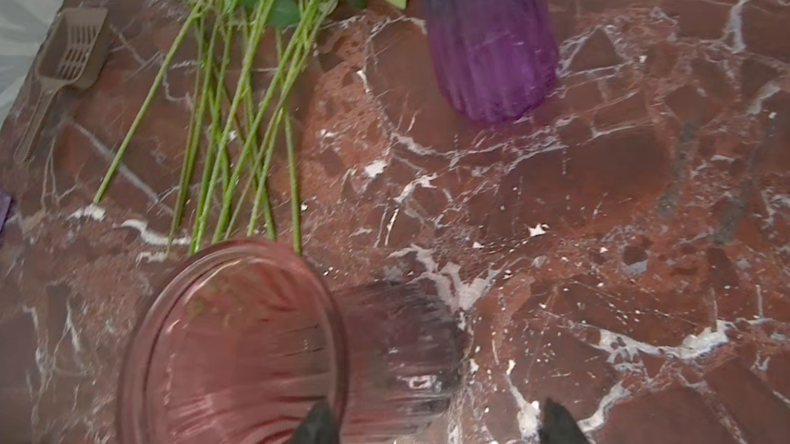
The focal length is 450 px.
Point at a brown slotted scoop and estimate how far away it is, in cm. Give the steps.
Position in the image: (75, 47)
Endpoints: (21, 162), (95, 8)
Apparent size = √((95 - 21)² + (162 - 8)²) = 171 px
True size ≈ 20.5 cm
Depth = focal length · true size / apparent size = 450 · 20.5 / 171 = 53.9 cm
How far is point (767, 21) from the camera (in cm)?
36.4
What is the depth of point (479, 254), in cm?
37.2
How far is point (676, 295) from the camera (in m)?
0.324
